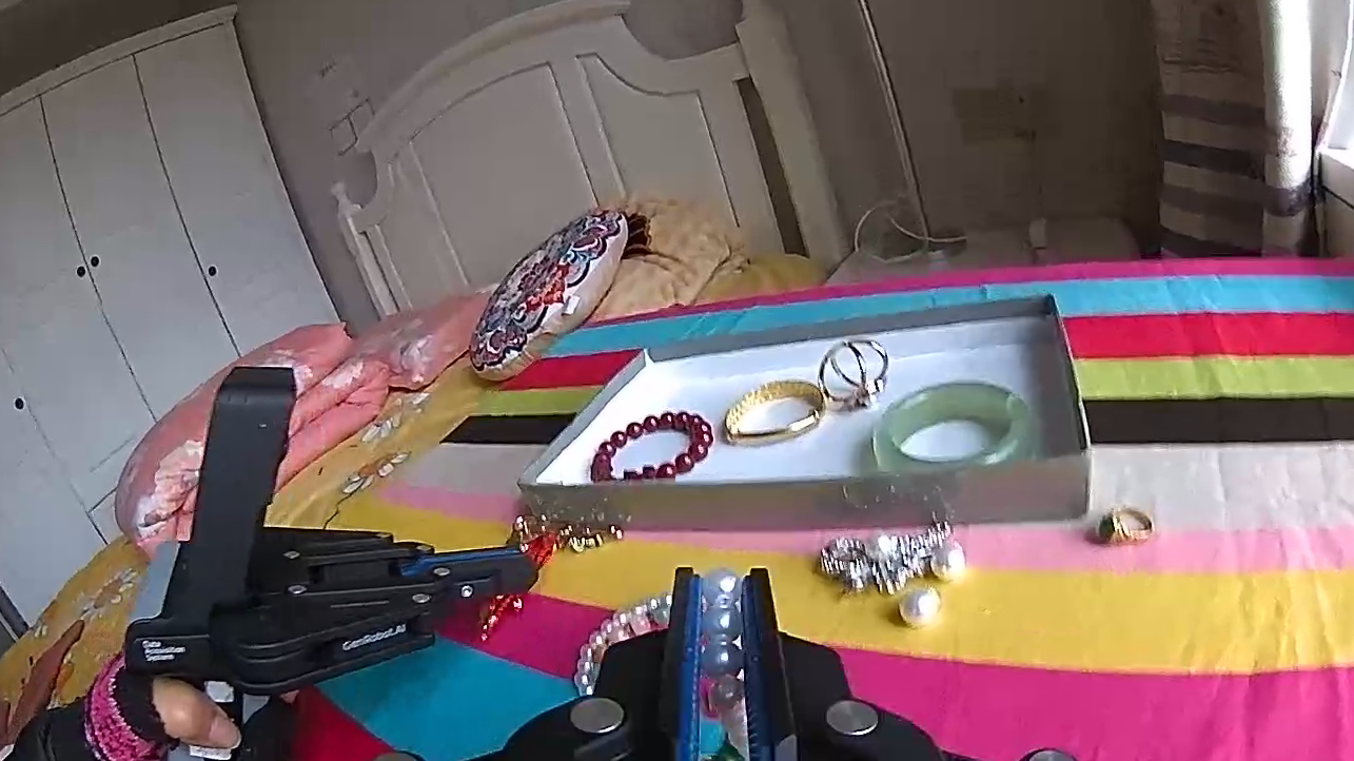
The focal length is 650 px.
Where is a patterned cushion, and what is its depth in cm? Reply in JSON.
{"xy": [560, 284], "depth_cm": 100.0}
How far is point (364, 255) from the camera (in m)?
1.846
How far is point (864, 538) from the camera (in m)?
0.276
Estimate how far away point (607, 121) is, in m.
1.241
